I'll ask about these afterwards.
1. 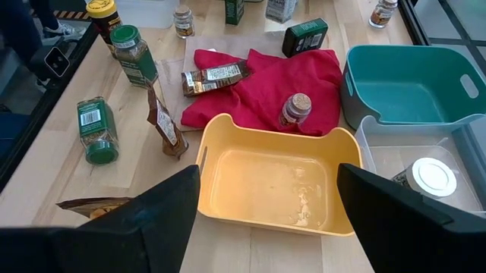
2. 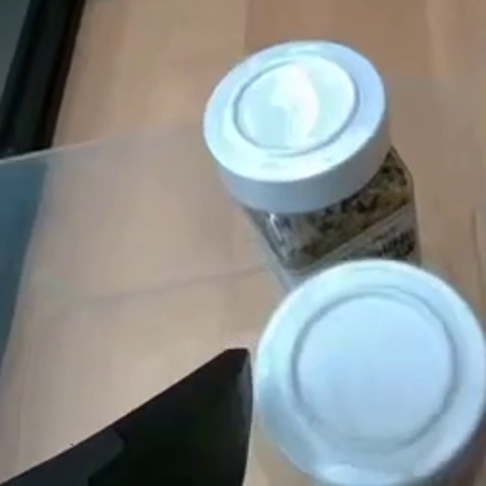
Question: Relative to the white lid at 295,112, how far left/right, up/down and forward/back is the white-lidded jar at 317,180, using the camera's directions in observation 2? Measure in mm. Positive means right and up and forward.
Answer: [5, -18, -6]

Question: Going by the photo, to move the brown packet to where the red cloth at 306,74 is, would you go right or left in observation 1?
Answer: right

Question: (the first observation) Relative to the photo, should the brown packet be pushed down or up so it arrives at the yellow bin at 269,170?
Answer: down

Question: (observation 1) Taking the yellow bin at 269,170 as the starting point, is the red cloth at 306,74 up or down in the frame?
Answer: up

